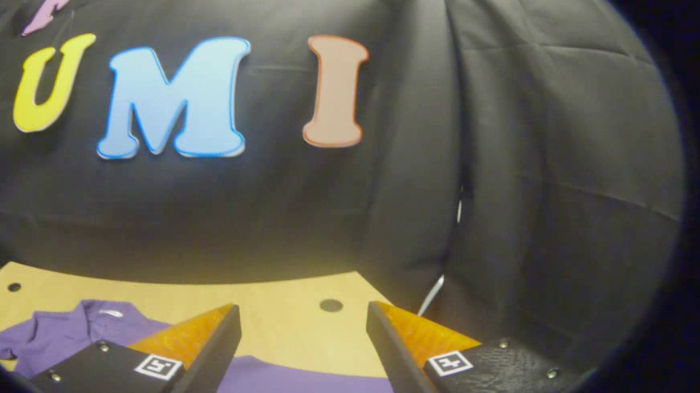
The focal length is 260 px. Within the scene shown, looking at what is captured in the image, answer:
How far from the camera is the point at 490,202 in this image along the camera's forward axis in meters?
0.641

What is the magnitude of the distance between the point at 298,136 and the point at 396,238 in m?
0.416

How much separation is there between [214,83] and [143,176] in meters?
0.285

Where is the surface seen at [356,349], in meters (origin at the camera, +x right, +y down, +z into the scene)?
(0.026, 0.305, 0.383)

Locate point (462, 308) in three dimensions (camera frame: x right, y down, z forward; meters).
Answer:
(0.362, 0.383, 0.672)

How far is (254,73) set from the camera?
49.4cm

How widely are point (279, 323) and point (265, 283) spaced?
165mm

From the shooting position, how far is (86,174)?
354mm

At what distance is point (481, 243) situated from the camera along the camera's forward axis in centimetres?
66.1

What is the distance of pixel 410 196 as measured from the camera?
2.317 feet

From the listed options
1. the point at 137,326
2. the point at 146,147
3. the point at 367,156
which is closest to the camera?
the point at 137,326

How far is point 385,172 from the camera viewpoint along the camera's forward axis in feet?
2.249

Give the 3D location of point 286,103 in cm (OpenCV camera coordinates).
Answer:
(-13.9, -24.5, 54.5)

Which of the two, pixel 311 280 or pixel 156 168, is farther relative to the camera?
pixel 311 280

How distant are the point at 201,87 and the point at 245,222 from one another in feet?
1.205

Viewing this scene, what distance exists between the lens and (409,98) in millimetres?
657

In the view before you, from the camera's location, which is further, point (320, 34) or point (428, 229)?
point (428, 229)

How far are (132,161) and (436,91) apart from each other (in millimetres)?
811

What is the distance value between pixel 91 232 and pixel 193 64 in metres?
0.534

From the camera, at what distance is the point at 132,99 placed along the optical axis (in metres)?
0.373

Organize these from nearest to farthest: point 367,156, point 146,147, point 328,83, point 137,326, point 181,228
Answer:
point 137,326, point 146,147, point 181,228, point 328,83, point 367,156

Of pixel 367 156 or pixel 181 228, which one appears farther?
pixel 367 156

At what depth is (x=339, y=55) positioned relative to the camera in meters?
0.574
